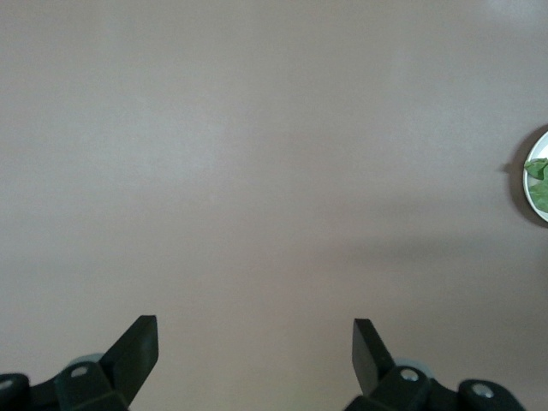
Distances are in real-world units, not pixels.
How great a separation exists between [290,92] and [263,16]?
139 mm

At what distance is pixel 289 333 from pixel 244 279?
141 millimetres

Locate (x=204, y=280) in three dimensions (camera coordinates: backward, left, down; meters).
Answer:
(-0.644, 0.141, 0.138)

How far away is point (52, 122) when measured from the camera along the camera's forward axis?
0.61 metres

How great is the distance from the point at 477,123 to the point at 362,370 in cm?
61.3

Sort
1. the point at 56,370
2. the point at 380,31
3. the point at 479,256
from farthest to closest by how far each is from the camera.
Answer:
the point at 56,370 > the point at 479,256 > the point at 380,31

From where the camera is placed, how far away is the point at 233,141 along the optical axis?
2.005ft

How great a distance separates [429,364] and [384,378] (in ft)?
2.16

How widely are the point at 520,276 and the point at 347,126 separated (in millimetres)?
441

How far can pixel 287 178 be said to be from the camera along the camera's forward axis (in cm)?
61.7

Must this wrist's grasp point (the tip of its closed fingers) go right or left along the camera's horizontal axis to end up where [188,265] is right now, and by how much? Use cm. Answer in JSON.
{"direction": "left", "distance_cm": 15.9}

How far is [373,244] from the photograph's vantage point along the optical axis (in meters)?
0.63

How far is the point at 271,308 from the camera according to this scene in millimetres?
648

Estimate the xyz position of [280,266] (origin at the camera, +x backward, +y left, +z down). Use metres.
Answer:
(-0.638, -0.007, 0.110)

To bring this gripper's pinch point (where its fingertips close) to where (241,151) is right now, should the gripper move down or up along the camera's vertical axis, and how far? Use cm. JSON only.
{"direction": "up", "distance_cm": 16.9}

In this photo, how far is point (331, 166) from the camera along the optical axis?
2.012 ft

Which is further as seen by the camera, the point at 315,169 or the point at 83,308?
the point at 83,308

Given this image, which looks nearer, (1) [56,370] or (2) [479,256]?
(2) [479,256]

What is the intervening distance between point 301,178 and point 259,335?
12.54 inches

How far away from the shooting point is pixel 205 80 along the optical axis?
0.60 meters

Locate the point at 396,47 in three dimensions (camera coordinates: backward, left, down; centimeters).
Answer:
(-58.7, -21.4, -28.8)

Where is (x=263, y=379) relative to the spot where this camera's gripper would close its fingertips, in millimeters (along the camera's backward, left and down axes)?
(-501, 17, 282)

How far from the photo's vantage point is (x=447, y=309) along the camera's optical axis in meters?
0.64

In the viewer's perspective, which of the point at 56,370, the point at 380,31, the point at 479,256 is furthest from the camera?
the point at 56,370

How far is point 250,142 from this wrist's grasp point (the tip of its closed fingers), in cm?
48.5

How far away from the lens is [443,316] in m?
0.64
